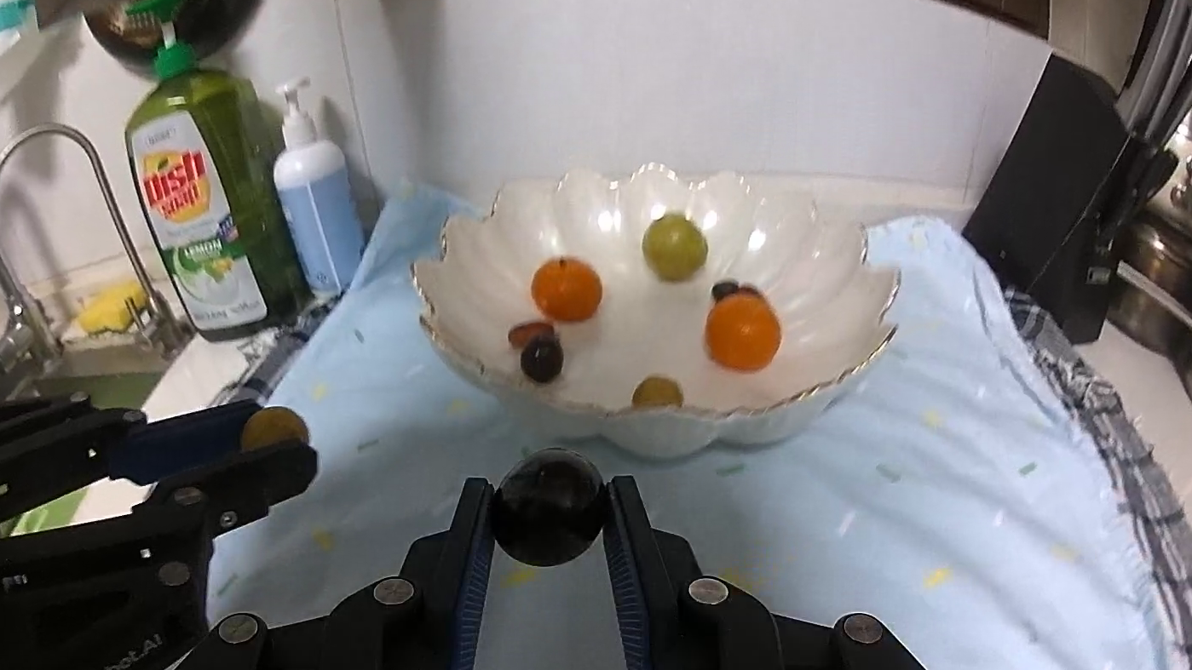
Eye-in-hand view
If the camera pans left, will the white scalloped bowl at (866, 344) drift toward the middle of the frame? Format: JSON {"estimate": "no"}
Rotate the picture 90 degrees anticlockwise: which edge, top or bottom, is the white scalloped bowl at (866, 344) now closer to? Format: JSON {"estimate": "top"}
